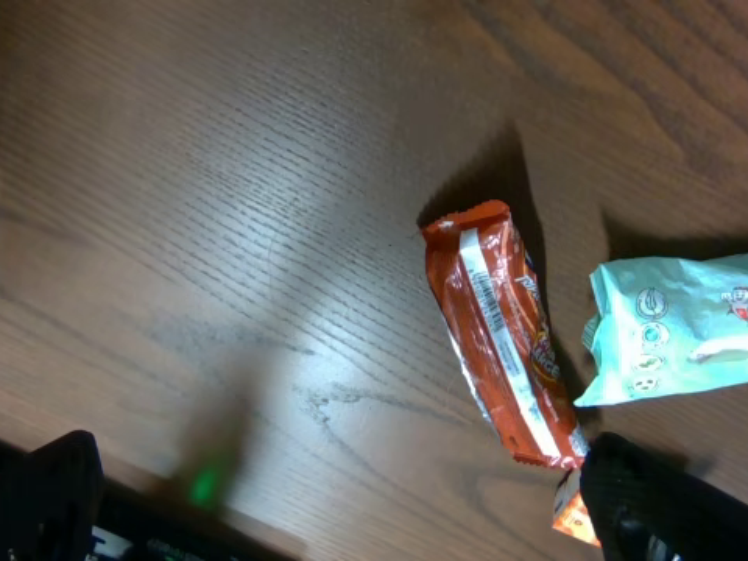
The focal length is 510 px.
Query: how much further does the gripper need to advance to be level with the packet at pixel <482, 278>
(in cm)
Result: 14.3 cm
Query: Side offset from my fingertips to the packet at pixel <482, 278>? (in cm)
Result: 6.7 cm to the right
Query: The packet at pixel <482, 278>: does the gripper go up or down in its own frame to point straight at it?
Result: down
